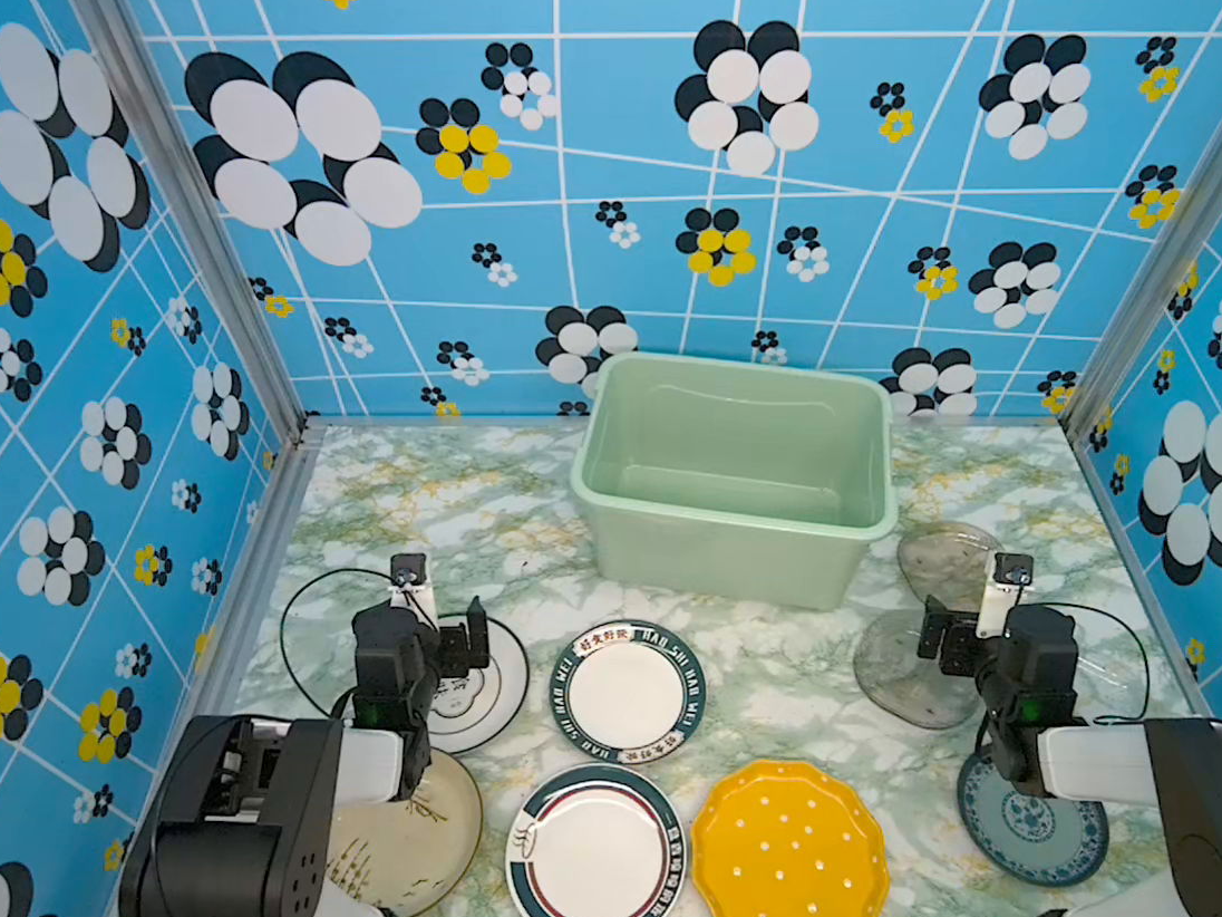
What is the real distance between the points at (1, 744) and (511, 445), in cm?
67.7
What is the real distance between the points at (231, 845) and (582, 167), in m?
0.789
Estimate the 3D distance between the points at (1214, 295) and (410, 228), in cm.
98.1
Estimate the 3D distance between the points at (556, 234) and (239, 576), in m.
0.629
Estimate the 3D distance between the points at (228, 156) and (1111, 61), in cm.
98.6
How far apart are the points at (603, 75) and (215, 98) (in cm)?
42.5
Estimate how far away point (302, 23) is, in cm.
84.4
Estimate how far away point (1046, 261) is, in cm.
106.1
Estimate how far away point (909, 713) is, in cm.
93.2
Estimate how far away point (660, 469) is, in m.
1.174
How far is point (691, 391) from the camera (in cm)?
106.1
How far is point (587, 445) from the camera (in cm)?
93.9
